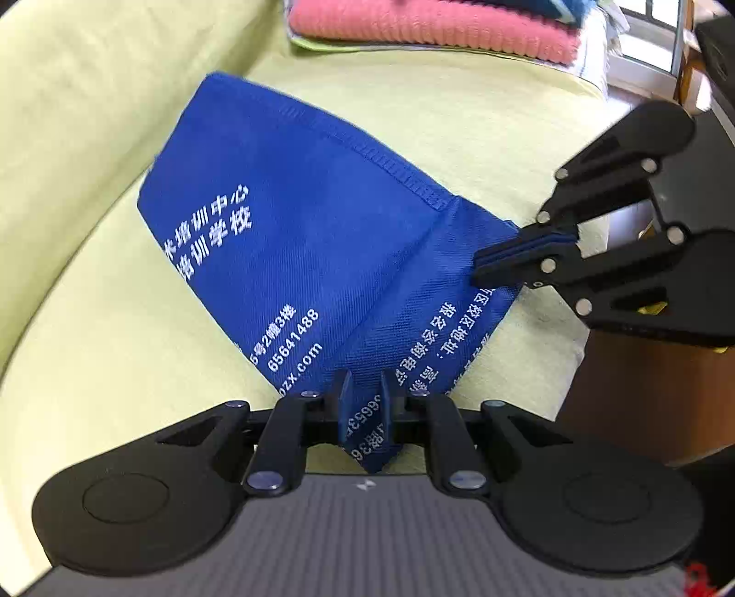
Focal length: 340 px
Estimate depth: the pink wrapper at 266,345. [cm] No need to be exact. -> no pink wrapper visible
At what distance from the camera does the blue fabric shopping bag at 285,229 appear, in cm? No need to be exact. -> 20 centimetres
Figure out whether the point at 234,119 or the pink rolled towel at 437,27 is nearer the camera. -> the point at 234,119
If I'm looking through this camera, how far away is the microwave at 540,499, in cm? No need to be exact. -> no microwave visible
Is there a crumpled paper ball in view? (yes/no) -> no
